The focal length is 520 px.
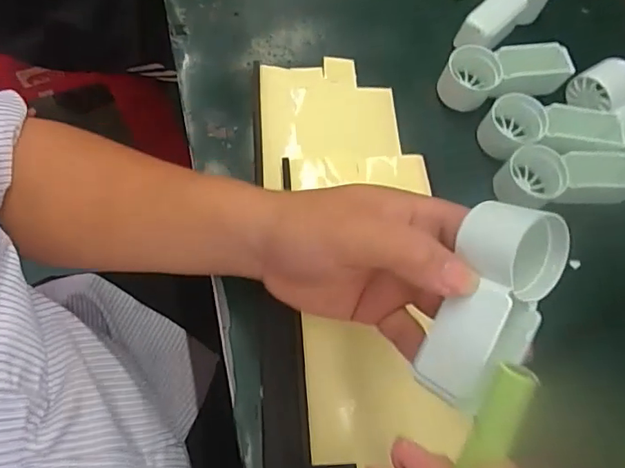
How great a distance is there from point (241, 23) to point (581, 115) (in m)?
0.271

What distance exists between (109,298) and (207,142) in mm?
182

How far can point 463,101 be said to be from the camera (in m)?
0.412

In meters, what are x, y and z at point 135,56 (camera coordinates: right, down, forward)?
(-0.231, -0.232, 0.654)

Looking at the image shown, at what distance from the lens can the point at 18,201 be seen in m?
0.295

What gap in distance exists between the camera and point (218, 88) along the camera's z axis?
0.409 m

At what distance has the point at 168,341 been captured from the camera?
1.553ft

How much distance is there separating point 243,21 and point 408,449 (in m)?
0.352

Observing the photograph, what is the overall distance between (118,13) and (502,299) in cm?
56.4

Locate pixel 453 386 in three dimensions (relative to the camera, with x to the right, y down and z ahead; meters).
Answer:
(0.059, 0.064, 0.232)

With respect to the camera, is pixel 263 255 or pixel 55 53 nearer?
pixel 263 255

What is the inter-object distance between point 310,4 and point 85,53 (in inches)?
13.98

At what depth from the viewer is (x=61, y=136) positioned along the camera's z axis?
0.323 m

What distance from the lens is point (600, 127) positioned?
1.278 feet

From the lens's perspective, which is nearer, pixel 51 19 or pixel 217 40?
pixel 217 40

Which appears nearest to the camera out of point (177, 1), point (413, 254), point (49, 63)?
point (413, 254)

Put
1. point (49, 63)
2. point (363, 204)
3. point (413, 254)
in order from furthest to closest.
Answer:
point (49, 63) → point (363, 204) → point (413, 254)

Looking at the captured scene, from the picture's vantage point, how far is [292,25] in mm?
430

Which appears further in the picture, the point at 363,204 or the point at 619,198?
the point at 619,198

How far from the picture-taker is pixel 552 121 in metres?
0.393

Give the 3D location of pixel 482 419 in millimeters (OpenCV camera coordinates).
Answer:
(62, 68, 203)

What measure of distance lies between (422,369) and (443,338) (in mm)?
17

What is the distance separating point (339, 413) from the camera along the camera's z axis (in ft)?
1.065
